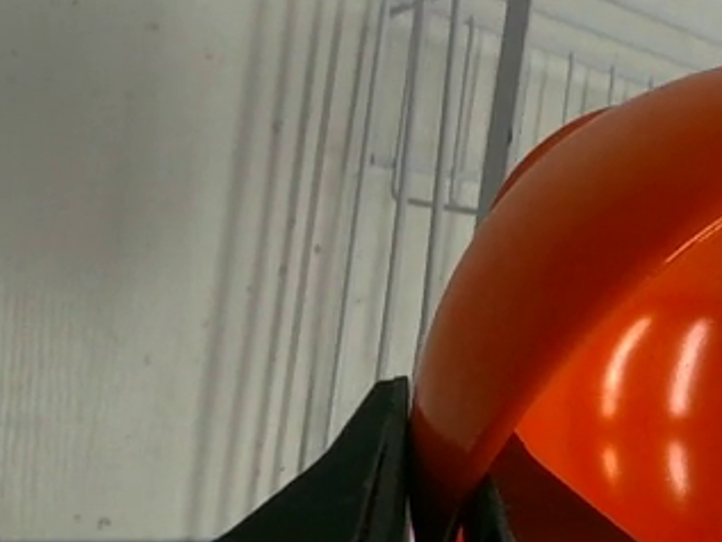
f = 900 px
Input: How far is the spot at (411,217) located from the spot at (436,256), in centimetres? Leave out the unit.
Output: 2.1
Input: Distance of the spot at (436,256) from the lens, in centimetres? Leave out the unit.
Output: 38.9
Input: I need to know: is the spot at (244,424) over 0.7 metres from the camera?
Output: no
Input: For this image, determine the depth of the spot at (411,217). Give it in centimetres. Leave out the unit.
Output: 38.1
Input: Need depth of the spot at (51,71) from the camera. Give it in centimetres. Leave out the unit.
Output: 29.0
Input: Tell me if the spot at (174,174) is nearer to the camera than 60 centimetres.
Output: yes
